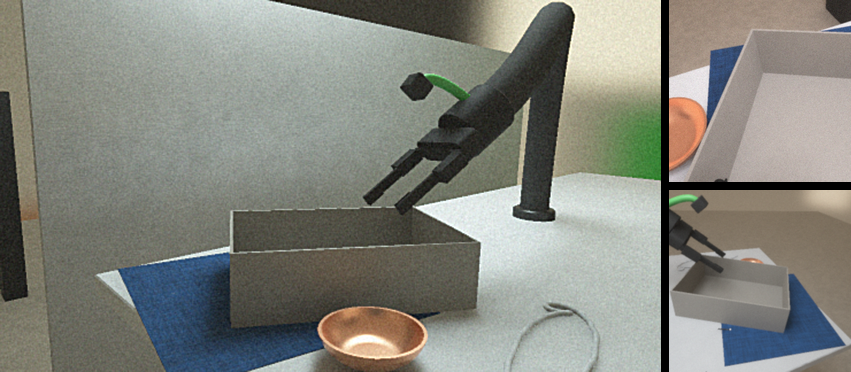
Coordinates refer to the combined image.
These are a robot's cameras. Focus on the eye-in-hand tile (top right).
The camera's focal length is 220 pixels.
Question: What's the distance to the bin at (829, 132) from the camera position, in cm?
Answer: Close to 26.3 cm.

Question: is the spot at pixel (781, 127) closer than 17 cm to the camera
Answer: No

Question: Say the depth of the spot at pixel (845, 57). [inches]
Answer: Somewhere near 11.0 in.

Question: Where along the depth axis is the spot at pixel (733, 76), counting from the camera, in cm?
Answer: Maybe 24.1 cm.

